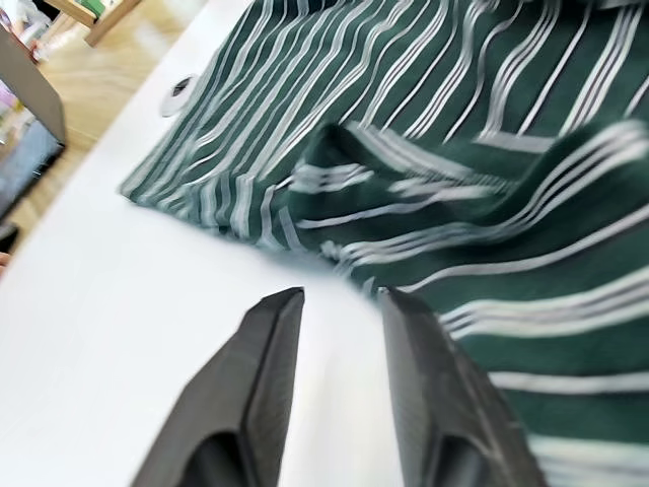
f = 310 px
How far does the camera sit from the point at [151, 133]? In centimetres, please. 30.7 cm
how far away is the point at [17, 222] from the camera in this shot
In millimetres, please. 380 mm
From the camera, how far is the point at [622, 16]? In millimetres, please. 119 mm
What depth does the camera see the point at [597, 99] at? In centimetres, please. 11.5 cm
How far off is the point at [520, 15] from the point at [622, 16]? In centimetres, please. 4.0 cm
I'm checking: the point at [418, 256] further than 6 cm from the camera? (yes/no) yes
